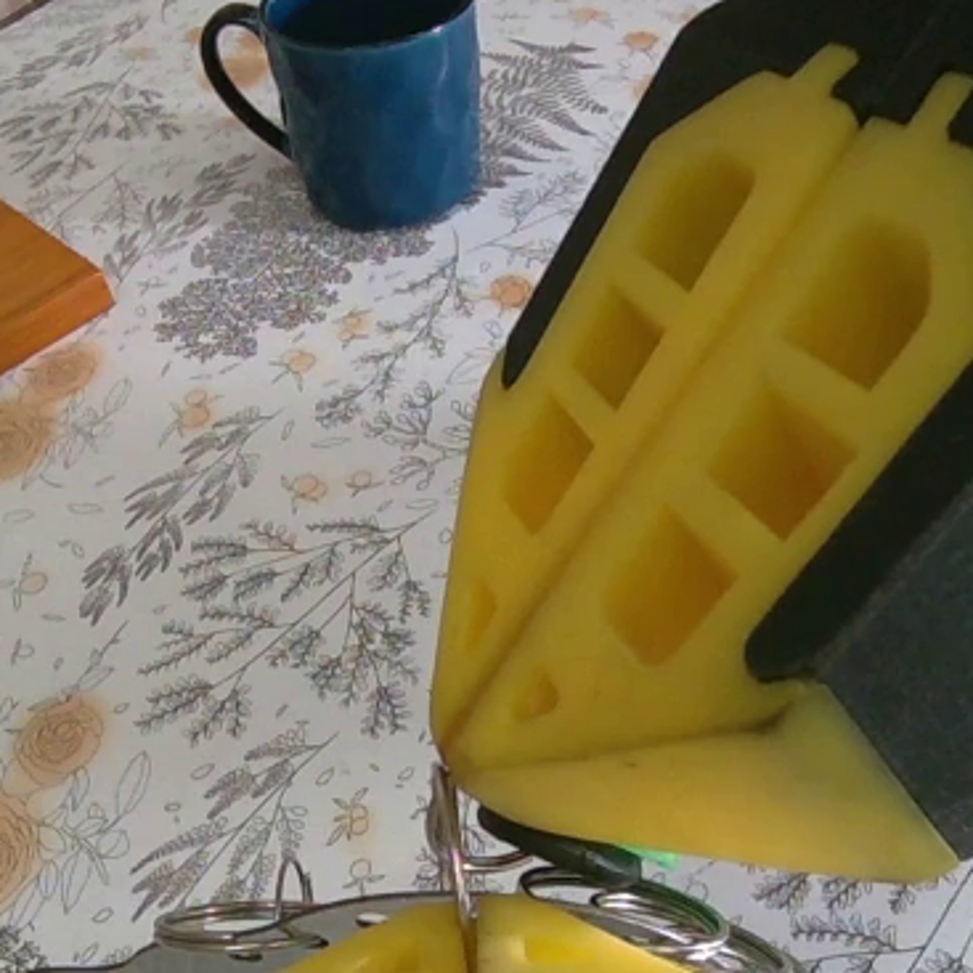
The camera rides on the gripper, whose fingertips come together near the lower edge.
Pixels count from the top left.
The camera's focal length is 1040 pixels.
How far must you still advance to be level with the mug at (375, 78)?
Around 37.3 centimeters forward.

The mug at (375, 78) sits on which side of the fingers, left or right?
Going by the photo, left.

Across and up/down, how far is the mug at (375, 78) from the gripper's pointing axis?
Go 3.5 centimeters left and 7.2 centimeters up.

